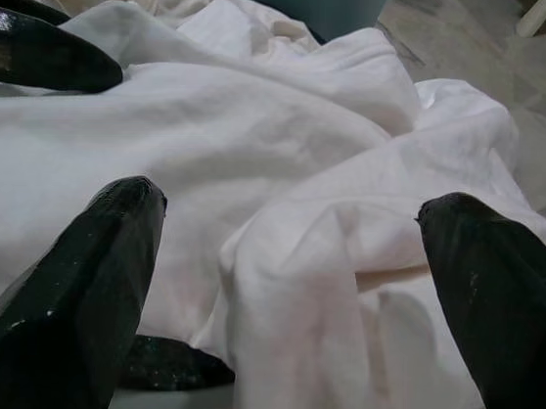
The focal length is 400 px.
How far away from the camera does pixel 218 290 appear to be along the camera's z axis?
161mm

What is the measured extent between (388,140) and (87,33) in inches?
6.26

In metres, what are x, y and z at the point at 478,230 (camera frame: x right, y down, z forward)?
(0.040, 0.005, 0.077)

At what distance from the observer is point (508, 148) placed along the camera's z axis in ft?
0.795

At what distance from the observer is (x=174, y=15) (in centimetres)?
27.8

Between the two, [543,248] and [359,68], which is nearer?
[543,248]

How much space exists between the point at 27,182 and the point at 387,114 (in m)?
0.171

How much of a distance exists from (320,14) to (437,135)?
259 mm

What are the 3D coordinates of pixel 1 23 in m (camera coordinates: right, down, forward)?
(-0.105, -0.070, 0.150)

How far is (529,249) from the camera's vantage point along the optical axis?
2.74 inches

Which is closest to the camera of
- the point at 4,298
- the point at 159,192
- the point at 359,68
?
the point at 4,298

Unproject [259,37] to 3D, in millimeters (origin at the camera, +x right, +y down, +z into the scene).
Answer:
(-8, -104, 244)

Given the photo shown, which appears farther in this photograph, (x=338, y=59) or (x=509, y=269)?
(x=338, y=59)

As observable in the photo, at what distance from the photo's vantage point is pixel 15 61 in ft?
0.507

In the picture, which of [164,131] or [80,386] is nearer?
[80,386]

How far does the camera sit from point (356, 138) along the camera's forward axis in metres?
0.190

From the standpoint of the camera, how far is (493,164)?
22.2 centimetres

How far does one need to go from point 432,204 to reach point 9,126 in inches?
5.66

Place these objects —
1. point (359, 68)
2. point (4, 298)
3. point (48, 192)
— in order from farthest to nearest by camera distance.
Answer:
1. point (359, 68)
2. point (48, 192)
3. point (4, 298)

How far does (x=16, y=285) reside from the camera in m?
0.064

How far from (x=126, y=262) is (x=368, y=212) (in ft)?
0.319

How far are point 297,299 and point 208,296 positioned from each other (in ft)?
0.182

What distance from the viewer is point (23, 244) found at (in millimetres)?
127
